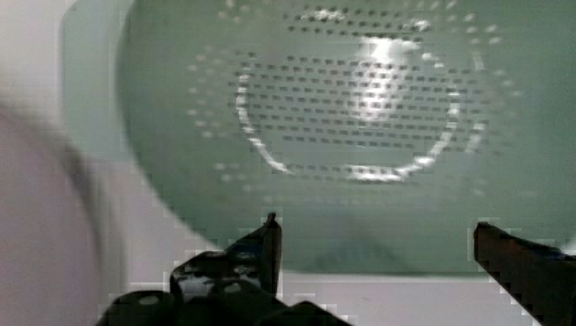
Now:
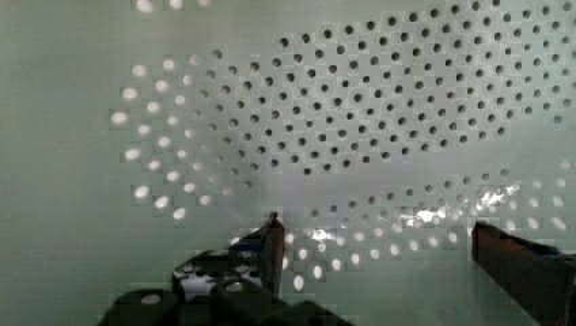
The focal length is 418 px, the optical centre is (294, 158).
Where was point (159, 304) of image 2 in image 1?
on the gripper
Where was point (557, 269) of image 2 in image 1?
on the gripper
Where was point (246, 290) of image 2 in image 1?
on the gripper
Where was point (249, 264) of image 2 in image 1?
on the gripper
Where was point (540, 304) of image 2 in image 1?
on the gripper
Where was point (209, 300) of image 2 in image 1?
on the gripper
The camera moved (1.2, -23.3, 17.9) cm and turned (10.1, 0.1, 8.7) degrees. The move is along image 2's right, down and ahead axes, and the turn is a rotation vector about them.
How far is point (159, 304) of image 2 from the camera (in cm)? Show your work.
Match in image 1: it moves with the camera, so can't triangulate
Estimated depth ≈ 9.5 cm
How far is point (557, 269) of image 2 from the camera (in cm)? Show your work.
Match in image 1: it moves with the camera, so can't triangulate
Estimated depth ≈ 12.0 cm
